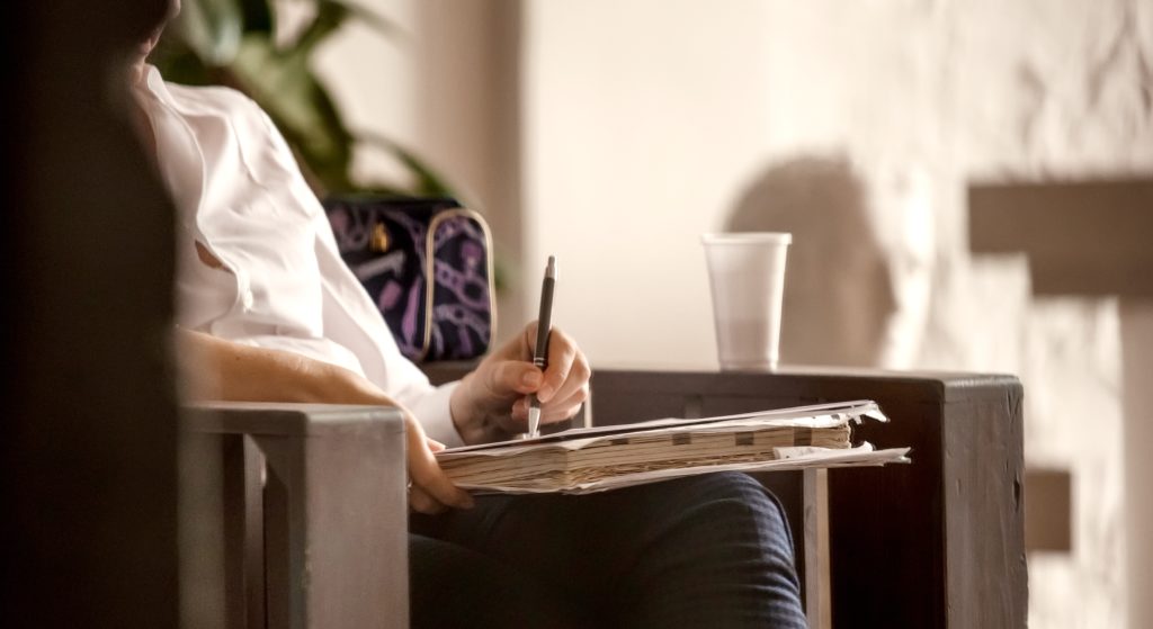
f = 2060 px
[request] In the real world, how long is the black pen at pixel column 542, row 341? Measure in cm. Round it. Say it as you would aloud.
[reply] twelve centimetres
